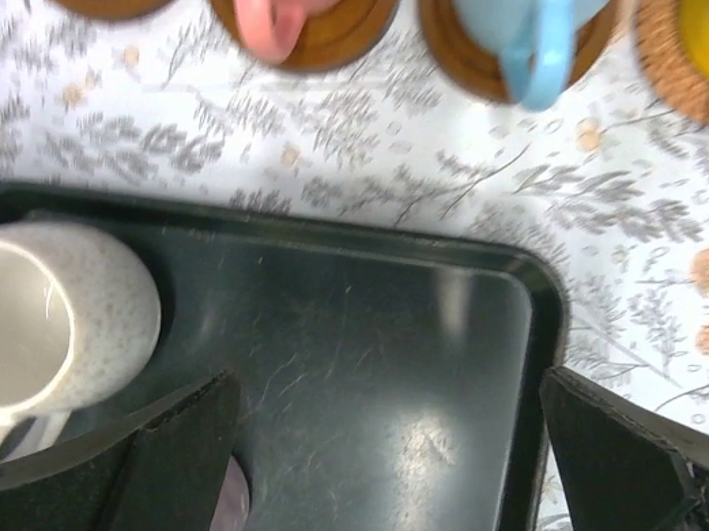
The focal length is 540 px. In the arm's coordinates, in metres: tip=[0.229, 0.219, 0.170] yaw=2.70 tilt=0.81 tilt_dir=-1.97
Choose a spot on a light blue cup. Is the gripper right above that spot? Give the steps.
Light blue cup: at (523, 22)
Where the gripper would land: (408, 330)
Offset right in the picture ≈ 0.050 m
Offset up in the picture ≈ 0.134 m
Picture right, in the arm's axes = (cos(yaw), sin(yaw)) = (cos(2.70), sin(2.70)) = (-0.904, 0.427)
Picture up, in the arm's axes = (-sin(yaw), cos(yaw)) = (-0.427, -0.904)
Move = offset right * picture right + offset up * picture up = 0.050 * (-0.904, 0.427) + 0.134 * (-0.427, -0.904) = (-0.102, -0.100) m
Target = tip + move = (0.229, 0.219) + (-0.102, -0.100) = (0.127, 0.119) m
Distance to move = sqrt((-0.102)^2 + (-0.100)^2) = 0.143 m
Lined up (within 0.02 m)? 0.143 >= 0.02, so no
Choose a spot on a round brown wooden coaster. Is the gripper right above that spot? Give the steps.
Round brown wooden coaster: at (339, 36)
Where the gripper would land: (408, 330)
Offset right in the picture ≈ -0.036 m
Offset up in the picture ≈ 0.161 m
Picture right, in the arm's axes = (cos(yaw), sin(yaw)) = (cos(2.70), sin(2.70)) = (-0.904, 0.427)
Picture up, in the arm's axes = (-sin(yaw), cos(yaw)) = (-0.427, -0.904)
Move = offset right * picture right + offset up * picture up = -0.036 * (-0.904, 0.427) + 0.161 * (-0.427, -0.904) = (-0.036, -0.161) m
Target = tip + move = (0.229, 0.219) + (-0.036, -0.161) = (0.193, 0.058) m
Distance to move = sqrt((-0.036)^2 + (-0.161)^2) = 0.165 m
Lined up (within 0.02 m)? 0.165 >= 0.02, so no
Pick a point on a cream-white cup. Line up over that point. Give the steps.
Cream-white cup: at (97, 302)
Where the gripper would land: (408, 330)
Offset right in the picture ≈ -0.137 m
Offset up in the picture ≈ 0.019 m
Picture right, in the arm's axes = (cos(yaw), sin(yaw)) = (cos(2.70), sin(2.70)) = (-0.904, 0.427)
Picture up, in the arm's axes = (-sin(yaw), cos(yaw)) = (-0.427, -0.904)
Move = offset right * picture right + offset up * picture up = -0.137 * (-0.904, 0.427) + 0.019 * (-0.427, -0.904) = (0.116, -0.076) m
Target = tip + move = (0.229, 0.219) + (0.116, -0.076) = (0.345, 0.143) m
Distance to move = sqrt(0.116^2 + (-0.076)^2) = 0.139 m
Lined up before the move (within 0.02 m)? 0.139 >= 0.02, so no
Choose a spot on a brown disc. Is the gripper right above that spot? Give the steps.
Brown disc: at (127, 8)
Where the gripper would land: (408, 330)
Offset right in the picture ≈ -0.153 m
Offset up in the picture ≈ 0.179 m
Picture right, in the arm's axes = (cos(yaw), sin(yaw)) = (cos(2.70), sin(2.70)) = (-0.904, 0.427)
Picture up, in the arm's axes = (-sin(yaw), cos(yaw)) = (-0.427, -0.904)
Move = offset right * picture right + offset up * picture up = -0.153 * (-0.904, 0.427) + 0.179 * (-0.427, -0.904) = (0.062, -0.227) m
Target = tip + move = (0.229, 0.219) + (0.062, -0.227) = (0.291, -0.008) m
Distance to move = sqrt(0.062^2 + (-0.227)^2) = 0.235 m
Lined up (within 0.02 m)? 0.235 >= 0.02, so no
